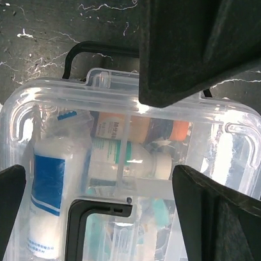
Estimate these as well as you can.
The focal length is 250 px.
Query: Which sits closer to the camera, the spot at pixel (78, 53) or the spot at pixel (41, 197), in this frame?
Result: The spot at pixel (41, 197).
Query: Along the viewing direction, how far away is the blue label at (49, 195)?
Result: ~151 millimetres.
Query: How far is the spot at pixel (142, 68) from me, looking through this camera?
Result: ~100 millimetres.
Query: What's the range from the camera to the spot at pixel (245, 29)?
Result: ~80 millimetres.
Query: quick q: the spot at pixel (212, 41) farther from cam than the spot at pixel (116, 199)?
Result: Nope.
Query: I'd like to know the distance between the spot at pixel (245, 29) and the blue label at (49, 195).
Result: ~132 millimetres.
